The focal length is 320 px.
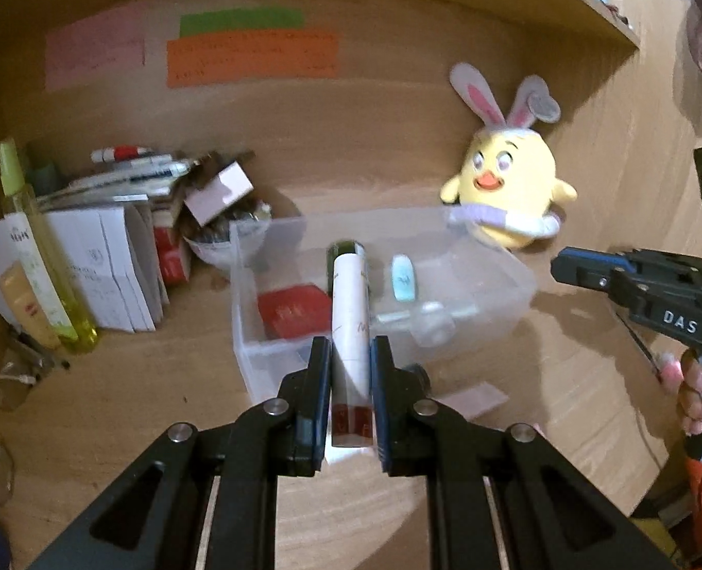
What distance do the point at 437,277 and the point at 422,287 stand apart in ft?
0.097

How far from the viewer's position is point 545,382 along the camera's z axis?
250 mm

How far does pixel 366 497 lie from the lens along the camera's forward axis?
0.177 m

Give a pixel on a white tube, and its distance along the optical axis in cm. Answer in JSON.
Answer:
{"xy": [350, 315], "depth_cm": 12.8}

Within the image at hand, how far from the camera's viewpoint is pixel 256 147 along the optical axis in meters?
0.356

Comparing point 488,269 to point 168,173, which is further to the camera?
point 488,269

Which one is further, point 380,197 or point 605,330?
point 380,197

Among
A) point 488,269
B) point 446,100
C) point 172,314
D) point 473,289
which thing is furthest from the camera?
point 446,100

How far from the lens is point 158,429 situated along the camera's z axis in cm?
19.5

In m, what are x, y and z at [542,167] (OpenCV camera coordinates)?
(0.254, -0.151, 0.341)

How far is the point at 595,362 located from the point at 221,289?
426 mm

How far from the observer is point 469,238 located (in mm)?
340

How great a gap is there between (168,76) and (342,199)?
29.3 centimetres

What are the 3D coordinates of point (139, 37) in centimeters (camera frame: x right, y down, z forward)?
(-24.2, -27.5, 21.1)

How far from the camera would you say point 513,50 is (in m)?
0.355

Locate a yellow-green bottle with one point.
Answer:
(38, 254)

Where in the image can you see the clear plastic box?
(250, 346)

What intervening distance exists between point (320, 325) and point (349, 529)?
0.490ft

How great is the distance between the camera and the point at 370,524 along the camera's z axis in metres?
0.160

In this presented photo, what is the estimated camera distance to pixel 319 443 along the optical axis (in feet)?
0.231
